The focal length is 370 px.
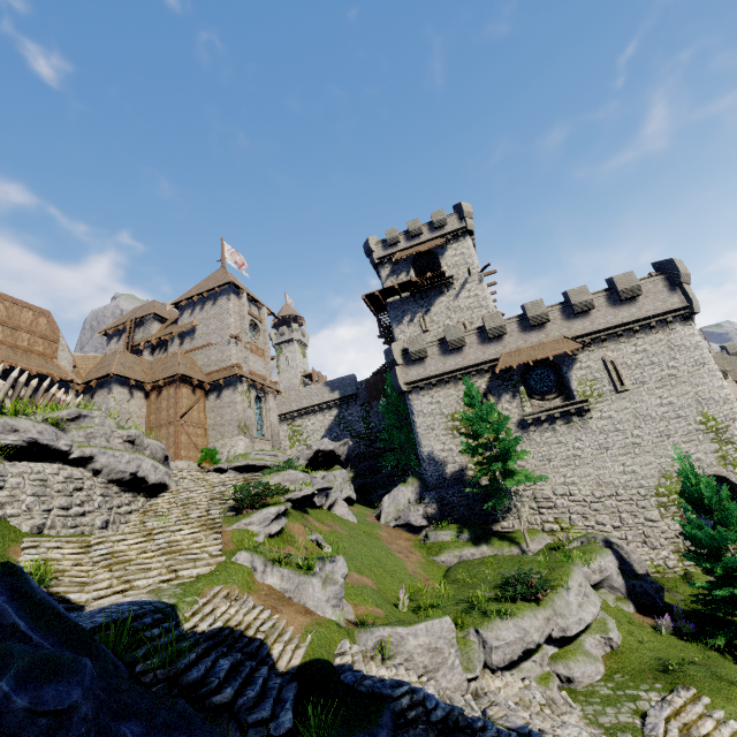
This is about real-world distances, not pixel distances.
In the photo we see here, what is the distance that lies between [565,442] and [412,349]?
12386 millimetres

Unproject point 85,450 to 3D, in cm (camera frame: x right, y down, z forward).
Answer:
(-1142, 333, 1488)

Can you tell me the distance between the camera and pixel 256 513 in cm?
1481

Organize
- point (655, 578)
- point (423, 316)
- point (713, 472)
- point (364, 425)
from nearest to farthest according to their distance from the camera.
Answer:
point (655, 578)
point (713, 472)
point (423, 316)
point (364, 425)

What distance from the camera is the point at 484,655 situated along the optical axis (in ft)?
39.7

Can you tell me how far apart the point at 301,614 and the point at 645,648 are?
520 inches

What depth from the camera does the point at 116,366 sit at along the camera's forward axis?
27078mm

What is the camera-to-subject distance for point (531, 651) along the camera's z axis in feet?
43.9

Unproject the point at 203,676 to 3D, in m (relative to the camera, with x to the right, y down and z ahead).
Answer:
(-2.93, 5.46, 6.53)

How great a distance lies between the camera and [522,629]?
12.8m

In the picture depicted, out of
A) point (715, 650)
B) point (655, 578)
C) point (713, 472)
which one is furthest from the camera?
point (713, 472)

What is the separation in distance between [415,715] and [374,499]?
29.3m

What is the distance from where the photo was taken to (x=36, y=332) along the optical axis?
22438 millimetres

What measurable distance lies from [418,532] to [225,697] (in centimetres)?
2009

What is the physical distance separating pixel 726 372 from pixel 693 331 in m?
5.05

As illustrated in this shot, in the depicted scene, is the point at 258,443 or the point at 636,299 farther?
the point at 258,443

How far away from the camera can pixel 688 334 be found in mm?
24062

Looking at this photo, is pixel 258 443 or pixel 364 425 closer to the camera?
pixel 258 443

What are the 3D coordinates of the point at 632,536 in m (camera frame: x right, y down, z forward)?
(15.41, 9.77, 21.48)

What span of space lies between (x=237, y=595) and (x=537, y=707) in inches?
367

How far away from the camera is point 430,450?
27109mm

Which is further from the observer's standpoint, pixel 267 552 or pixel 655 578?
pixel 655 578

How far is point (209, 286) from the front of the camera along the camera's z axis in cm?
3472
